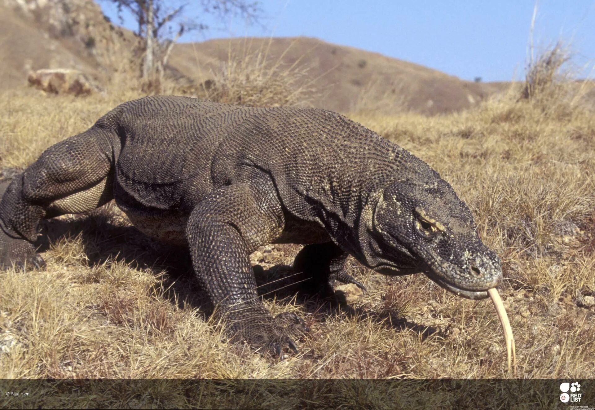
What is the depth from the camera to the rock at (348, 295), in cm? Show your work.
Edges: (339, 285), (356, 302)
Actual size parallel to the image plane ≈ 15.6 cm
Apparent size = sqrt((356 - 339)^2 + (302 - 285)^2) = 24 px
Focal length ≈ 560 px
Depth = focal length * actual size / apparent size = 560 * 15.6 / 24 = 364.0 cm
